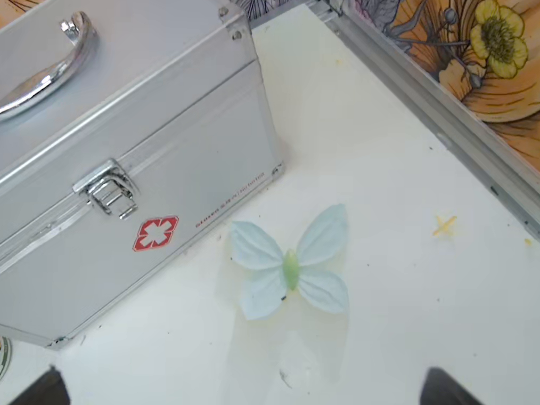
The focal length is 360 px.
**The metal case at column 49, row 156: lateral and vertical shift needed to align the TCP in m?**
0.109 m left, 0.010 m up

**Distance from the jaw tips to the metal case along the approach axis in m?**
0.121 m

